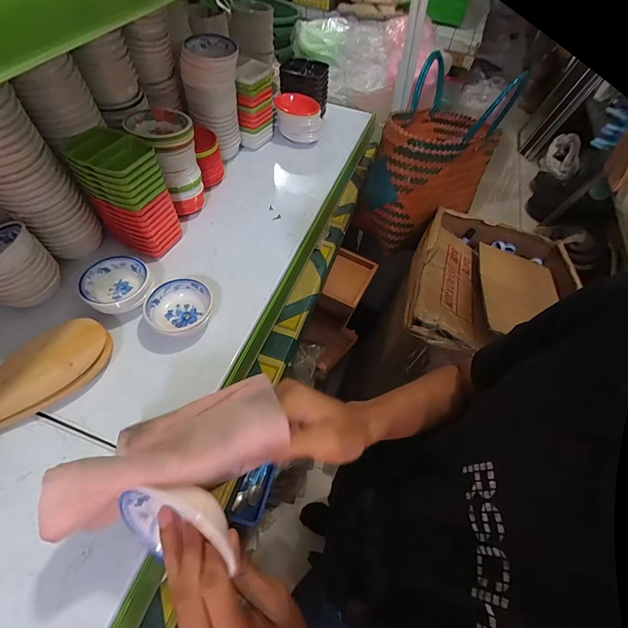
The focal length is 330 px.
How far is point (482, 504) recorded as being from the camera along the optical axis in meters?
0.242

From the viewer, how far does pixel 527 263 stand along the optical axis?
0.848m

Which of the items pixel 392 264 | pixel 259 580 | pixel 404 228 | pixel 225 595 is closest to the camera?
pixel 225 595

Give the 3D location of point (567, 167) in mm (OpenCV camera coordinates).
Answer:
(1538, -887, 2024)

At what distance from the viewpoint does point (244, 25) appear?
739 millimetres

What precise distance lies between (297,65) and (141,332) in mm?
662

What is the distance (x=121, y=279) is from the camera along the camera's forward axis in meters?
0.478

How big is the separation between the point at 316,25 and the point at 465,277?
81.3 centimetres

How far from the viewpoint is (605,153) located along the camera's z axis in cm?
177.5

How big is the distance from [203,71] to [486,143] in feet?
2.039

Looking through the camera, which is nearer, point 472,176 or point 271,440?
point 271,440

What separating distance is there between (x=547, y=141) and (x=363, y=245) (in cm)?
172.5

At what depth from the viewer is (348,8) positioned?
1.770m

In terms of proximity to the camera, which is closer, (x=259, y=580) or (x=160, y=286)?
(x=259, y=580)

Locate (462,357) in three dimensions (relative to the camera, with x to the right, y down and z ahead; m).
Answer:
(0.285, 0.083, 0.639)

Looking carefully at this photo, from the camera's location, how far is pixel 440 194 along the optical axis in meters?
0.805

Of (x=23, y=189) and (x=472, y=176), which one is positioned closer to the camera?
(x=23, y=189)

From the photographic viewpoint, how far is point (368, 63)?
915 millimetres

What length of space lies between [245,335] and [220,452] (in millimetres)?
282

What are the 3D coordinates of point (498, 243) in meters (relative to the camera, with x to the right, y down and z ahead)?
(0.489, -0.186, 0.884)

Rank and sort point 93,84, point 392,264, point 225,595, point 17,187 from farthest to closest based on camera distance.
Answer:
point 392,264 → point 93,84 → point 17,187 → point 225,595

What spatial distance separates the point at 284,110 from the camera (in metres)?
0.702

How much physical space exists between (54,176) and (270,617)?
0.531 metres
